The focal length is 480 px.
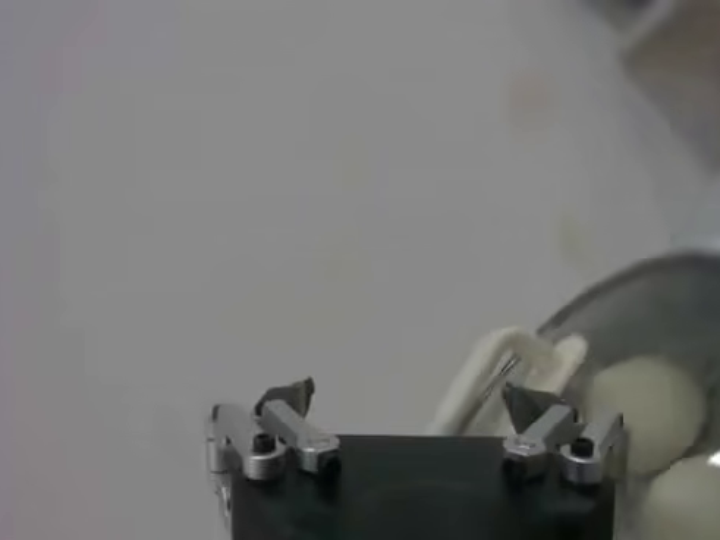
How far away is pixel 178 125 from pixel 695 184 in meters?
0.80

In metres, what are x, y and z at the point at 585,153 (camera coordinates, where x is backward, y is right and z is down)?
(-0.727, 0.351, -0.181)

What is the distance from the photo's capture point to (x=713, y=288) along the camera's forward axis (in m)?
0.28

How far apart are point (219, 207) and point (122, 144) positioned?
14.1 cm

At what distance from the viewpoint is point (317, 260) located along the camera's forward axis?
2.148ft

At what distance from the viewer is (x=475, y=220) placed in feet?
2.21

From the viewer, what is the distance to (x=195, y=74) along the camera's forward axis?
65.6 centimetres

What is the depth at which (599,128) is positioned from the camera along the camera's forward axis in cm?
74.1

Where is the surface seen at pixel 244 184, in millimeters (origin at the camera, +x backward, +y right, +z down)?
(-639, -150, -111)

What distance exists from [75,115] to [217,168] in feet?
0.60

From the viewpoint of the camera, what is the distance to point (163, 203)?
2.047 ft

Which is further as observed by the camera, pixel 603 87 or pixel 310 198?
pixel 603 87

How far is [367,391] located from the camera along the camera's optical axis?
627 millimetres

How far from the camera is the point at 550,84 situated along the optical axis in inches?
29.26

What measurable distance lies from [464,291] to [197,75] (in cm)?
46.2

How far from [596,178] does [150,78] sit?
0.65 meters

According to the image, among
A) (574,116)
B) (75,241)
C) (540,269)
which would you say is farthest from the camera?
(574,116)

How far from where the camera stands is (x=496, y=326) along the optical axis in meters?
0.66

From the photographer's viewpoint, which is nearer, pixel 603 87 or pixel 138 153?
pixel 138 153

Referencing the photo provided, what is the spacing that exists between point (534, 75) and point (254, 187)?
18.42 inches

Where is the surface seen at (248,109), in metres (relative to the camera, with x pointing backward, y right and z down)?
(-0.651, -0.147, -0.213)

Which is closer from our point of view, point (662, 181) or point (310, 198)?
point (310, 198)

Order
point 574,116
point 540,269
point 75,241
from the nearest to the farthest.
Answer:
point 75,241 < point 540,269 < point 574,116
